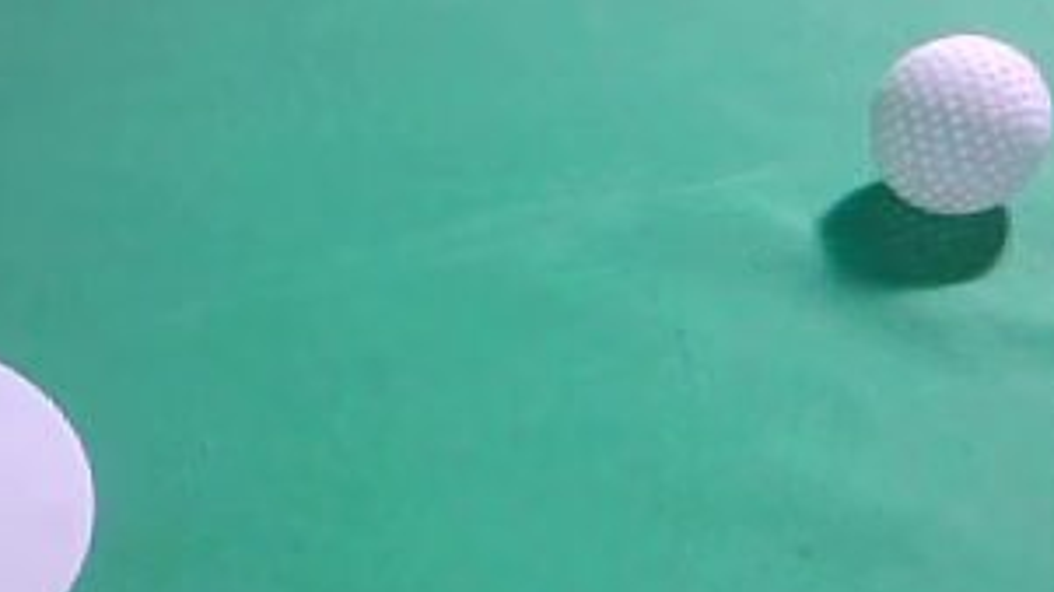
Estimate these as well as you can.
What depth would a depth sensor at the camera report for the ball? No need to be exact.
About 0.38 meters.
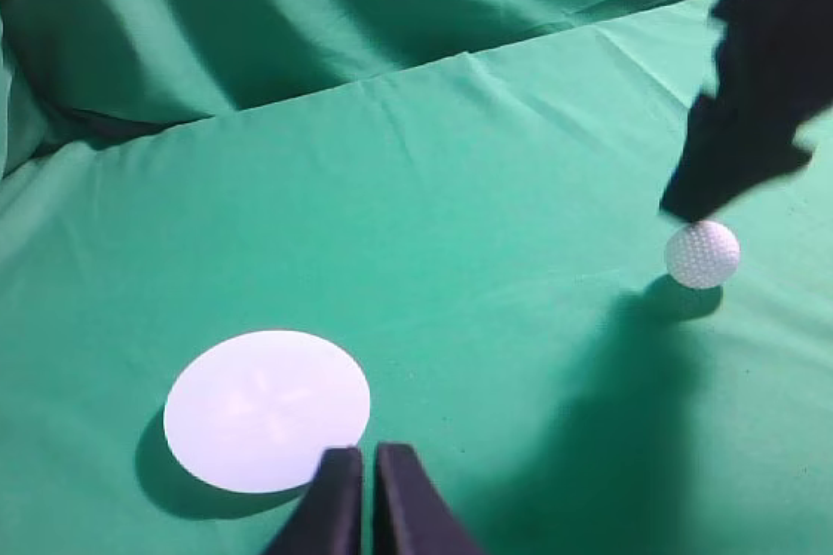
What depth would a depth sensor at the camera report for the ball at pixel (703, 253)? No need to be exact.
About 0.42 meters.
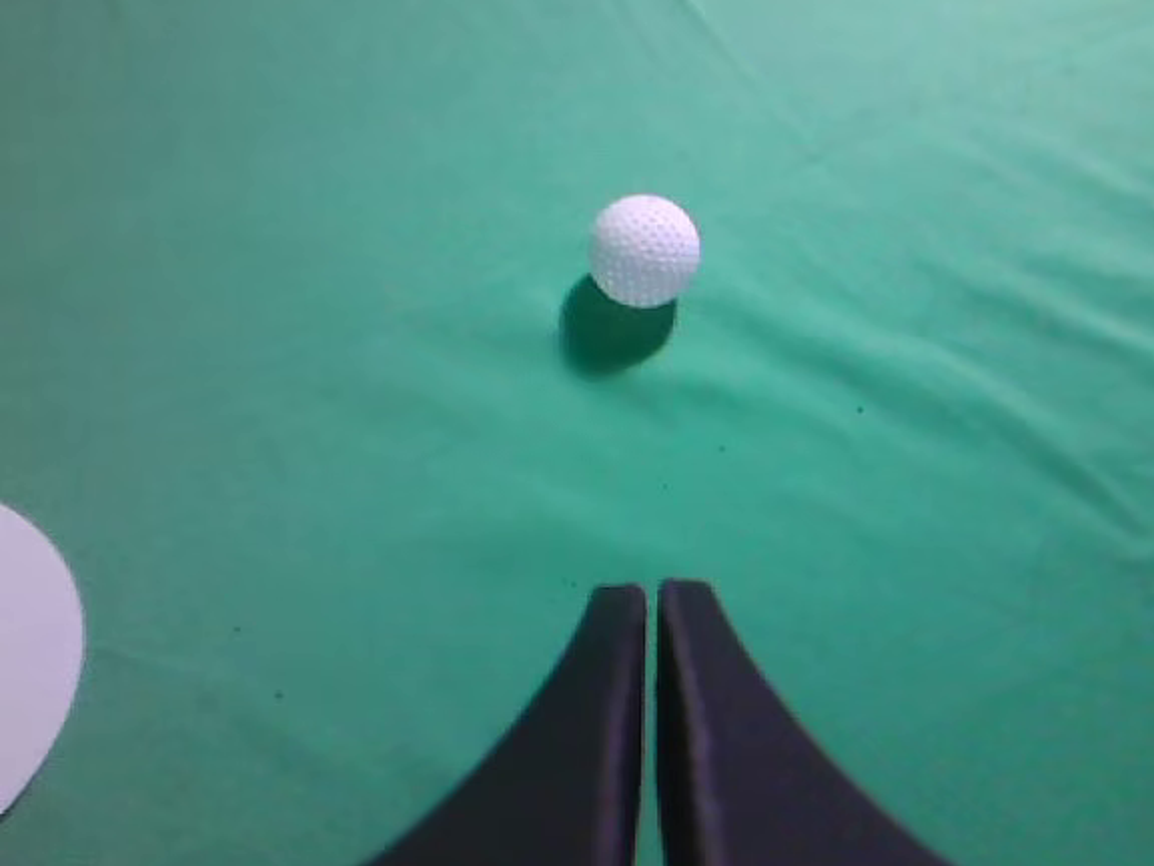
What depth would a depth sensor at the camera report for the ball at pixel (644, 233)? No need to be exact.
About 0.34 meters.
